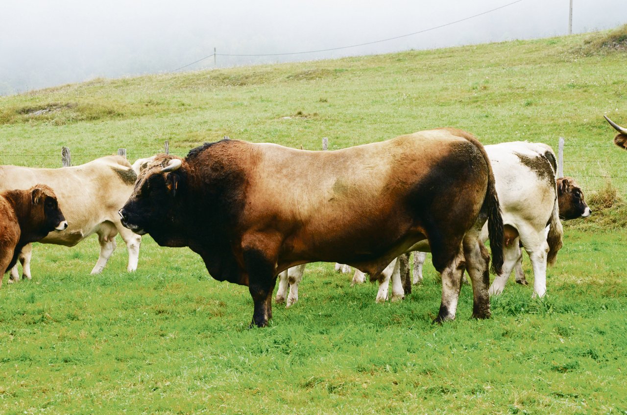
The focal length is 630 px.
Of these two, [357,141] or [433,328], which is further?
[357,141]

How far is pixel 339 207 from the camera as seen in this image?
8.09 meters

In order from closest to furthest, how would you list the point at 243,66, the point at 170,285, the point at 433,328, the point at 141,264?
the point at 433,328 → the point at 170,285 → the point at 141,264 → the point at 243,66

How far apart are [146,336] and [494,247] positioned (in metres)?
4.79

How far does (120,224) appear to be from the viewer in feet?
42.9

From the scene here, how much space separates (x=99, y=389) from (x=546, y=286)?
290 inches

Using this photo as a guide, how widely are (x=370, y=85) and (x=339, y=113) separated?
423 inches

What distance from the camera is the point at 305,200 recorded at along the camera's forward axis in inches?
323

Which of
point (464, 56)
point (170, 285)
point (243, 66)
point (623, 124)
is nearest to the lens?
point (170, 285)

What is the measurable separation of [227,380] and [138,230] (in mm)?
3309

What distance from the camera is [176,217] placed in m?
8.80

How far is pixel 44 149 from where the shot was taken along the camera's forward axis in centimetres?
2897

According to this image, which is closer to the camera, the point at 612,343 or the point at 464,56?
the point at 612,343

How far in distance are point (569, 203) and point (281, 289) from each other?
6.05 metres

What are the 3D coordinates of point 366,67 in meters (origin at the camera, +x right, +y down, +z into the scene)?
(4.41, -11.60, 52.06)

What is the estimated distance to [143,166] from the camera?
10289mm

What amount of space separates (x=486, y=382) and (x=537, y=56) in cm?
4422

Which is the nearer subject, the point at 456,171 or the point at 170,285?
the point at 456,171

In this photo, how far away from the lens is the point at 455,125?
2817cm

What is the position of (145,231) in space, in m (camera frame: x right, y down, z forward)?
(-2.40, 0.35, 8.95)

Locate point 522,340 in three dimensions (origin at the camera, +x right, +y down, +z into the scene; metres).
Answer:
(2.38, 1.52, 7.14)

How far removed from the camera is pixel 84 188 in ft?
41.4

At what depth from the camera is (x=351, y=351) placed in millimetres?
7027
